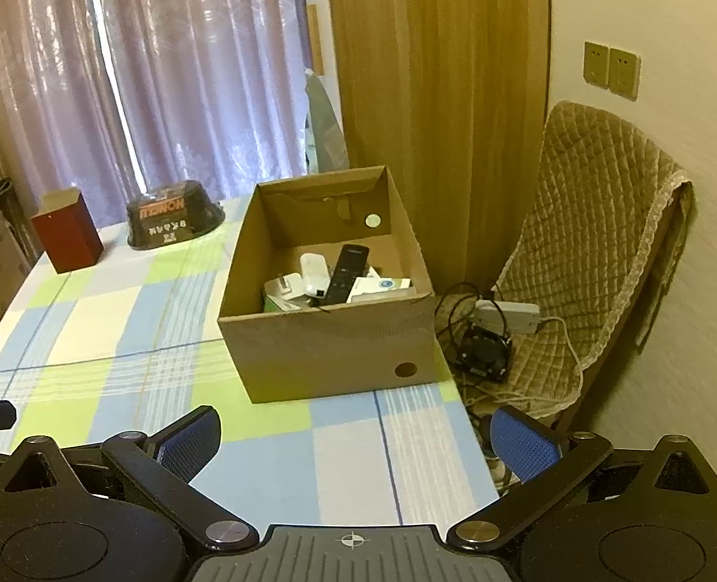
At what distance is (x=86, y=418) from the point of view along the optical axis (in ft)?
1.51

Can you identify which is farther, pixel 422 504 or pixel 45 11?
pixel 45 11

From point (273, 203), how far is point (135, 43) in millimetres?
1285

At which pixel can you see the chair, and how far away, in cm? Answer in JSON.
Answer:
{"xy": [599, 255], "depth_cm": 70.8}

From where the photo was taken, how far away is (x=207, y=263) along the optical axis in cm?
71.6

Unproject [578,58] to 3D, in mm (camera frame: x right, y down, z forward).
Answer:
(469, -501, 728)

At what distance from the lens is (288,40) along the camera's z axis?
1.40 m

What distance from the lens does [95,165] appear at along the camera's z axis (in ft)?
5.05

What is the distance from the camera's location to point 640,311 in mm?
692

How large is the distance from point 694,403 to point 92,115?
6.939 ft

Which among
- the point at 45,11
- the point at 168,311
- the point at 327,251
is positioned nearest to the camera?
the point at 168,311

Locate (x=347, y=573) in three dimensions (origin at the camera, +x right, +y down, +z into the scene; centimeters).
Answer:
(-0.1, 3.6, 4.6)

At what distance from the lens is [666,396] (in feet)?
2.11

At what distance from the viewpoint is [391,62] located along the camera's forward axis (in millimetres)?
803

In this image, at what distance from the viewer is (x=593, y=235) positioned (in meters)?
0.73

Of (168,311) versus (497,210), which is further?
(497,210)

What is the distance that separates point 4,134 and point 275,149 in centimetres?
131.6

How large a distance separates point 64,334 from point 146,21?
1341 millimetres
